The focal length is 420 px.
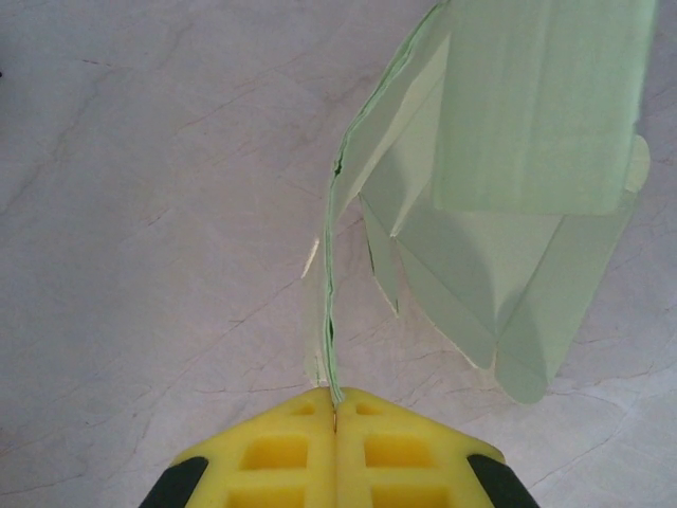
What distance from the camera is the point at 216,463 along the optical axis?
0.06 m

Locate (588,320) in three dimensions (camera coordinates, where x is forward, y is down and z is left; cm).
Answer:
(26.4, 4.1, -16.4)

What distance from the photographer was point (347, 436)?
6.9 centimetres

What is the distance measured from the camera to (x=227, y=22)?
0.28 m

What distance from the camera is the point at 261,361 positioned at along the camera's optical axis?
0.24 m

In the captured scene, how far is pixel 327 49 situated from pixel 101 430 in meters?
0.27

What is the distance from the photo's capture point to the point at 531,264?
26.5 cm

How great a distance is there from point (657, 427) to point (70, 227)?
37.7 centimetres

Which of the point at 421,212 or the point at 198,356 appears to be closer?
the point at 198,356

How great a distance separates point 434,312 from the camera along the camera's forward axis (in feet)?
0.84

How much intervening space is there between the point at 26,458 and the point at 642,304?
0.38 m

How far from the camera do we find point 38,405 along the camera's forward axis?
0.734 feet

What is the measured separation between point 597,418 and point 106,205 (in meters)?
0.33

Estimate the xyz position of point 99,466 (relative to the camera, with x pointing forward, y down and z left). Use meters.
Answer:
(0.221, 0.113, 0.125)

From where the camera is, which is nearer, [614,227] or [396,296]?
[396,296]

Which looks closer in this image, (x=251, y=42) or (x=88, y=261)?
(x=88, y=261)

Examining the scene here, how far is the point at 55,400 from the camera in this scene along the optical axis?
0.23 m

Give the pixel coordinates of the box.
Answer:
(508, 202)
